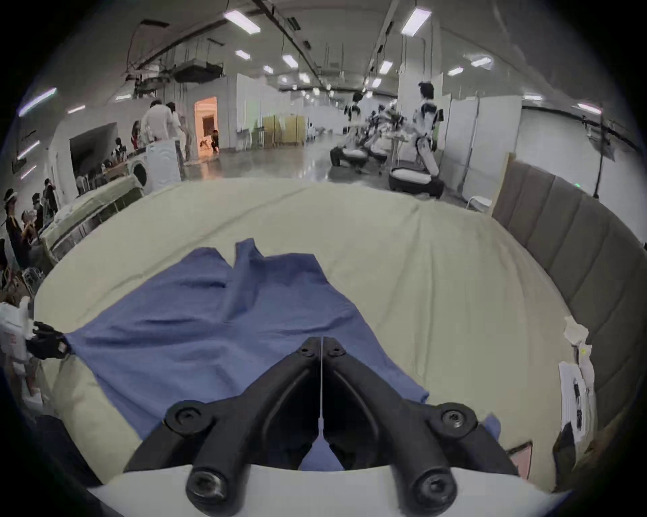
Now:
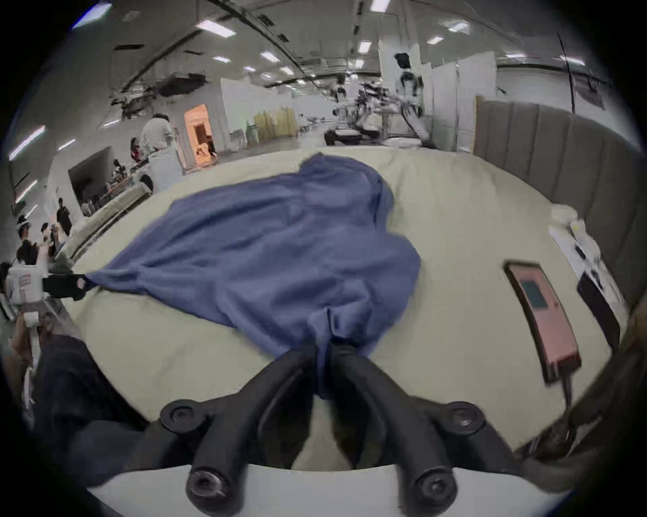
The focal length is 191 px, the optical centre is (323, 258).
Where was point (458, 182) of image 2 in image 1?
[489, 297]
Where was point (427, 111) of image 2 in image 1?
[439, 144]
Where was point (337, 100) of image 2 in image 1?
[350, 117]
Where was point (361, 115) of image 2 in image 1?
[371, 136]
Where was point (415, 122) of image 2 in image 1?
[427, 156]
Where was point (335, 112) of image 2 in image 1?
[345, 130]
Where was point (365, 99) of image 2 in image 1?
[378, 122]
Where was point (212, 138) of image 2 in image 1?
[218, 132]
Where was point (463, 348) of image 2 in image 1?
out of view
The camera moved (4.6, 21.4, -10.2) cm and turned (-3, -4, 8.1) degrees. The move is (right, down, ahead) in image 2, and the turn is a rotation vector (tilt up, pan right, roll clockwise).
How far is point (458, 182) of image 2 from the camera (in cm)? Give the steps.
In image 1: (489, 297)
Lens distortion: too large to triangulate
Depth ≈ 38.9 cm
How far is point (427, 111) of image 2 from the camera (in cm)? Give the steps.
In image 1: (439, 144)
Lens distortion: too large to triangulate
Depth ≈ 267.8 cm
